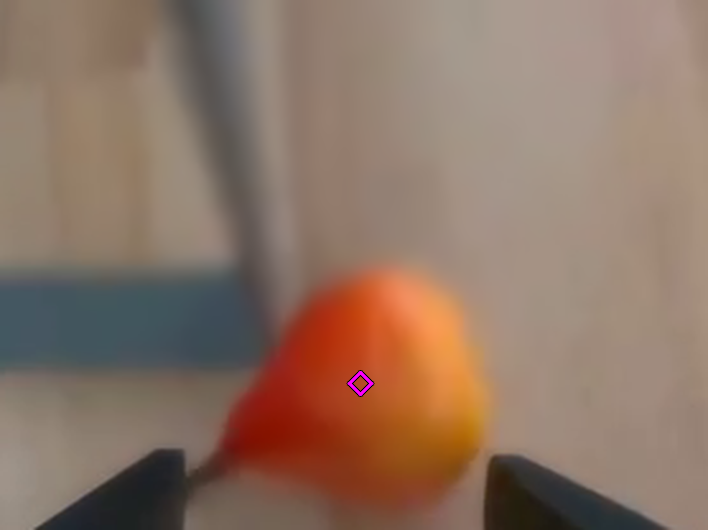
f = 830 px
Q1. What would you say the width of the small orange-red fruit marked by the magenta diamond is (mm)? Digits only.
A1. 34

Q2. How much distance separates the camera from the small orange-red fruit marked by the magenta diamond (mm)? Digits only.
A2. 113

